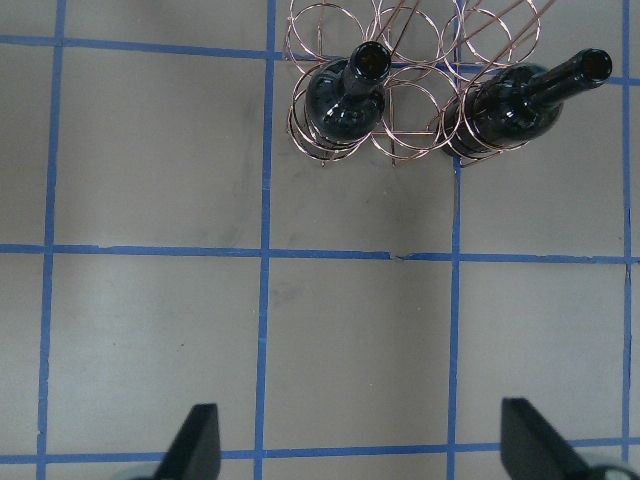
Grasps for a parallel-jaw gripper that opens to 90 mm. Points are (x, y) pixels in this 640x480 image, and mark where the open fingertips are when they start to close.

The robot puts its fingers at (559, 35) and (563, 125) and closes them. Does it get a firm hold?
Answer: Yes

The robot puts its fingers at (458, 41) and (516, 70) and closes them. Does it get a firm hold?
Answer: No

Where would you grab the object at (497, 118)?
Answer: [[545, 56], [575, 113]]

